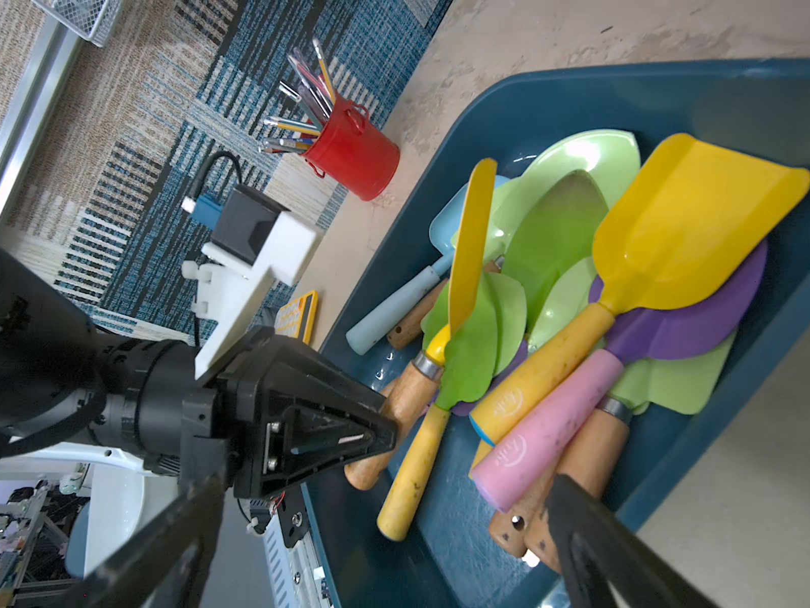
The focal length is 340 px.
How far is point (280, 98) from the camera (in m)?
0.56
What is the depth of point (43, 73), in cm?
41.7
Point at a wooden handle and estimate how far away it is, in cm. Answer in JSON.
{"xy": [413, 391], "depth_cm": 20.3}
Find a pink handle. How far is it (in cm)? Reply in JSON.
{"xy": [531, 446], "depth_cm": 18.6}
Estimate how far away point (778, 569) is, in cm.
14.5
